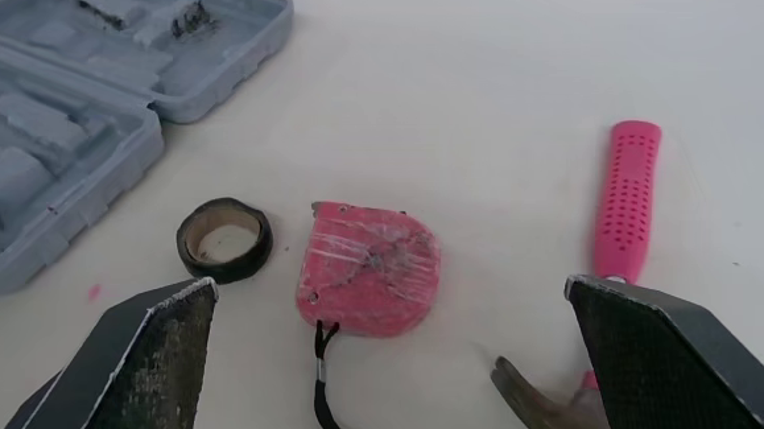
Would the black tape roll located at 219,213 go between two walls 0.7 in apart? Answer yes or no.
no
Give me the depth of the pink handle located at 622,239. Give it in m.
0.218 m
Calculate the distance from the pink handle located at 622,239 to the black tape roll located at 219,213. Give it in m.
0.179 m
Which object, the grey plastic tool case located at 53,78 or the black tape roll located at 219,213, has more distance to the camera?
the grey plastic tool case
